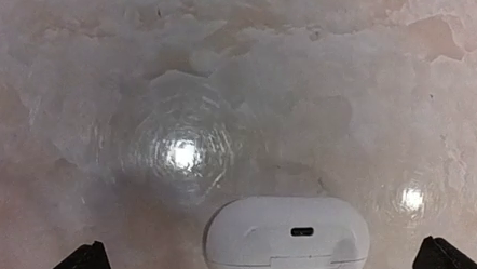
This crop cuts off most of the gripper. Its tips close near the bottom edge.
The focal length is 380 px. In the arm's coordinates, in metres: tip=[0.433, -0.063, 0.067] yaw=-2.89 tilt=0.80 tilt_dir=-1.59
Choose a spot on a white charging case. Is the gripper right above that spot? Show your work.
White charging case: pixel (269, 244)
Where the gripper would land: (229, 246)
Gap right in the image ~ 0.015 m
Gap up in the image ~ 0.000 m
Image right, in the arm's axes = (cos(yaw), sin(yaw)) = (cos(-2.89), sin(-2.89)) = (-0.969, -0.249)
Image up, in the arm's axes = (-sin(yaw), cos(yaw)) = (0.249, -0.969)
Move = gap right * image right + gap up * image up = 0.015 * (-0.969, -0.249) + 0.000 * (0.249, -0.969) = (-0.015, -0.004) m
Goal = tip + move = (0.433, -0.063) + (-0.015, -0.004) = (0.418, -0.067) m
Length of the move = sqrt((-0.015)**2 + (-0.004)**2) = 0.016 m
Lined up (within 0.02 m)? 0.016 < 0.02, so yes
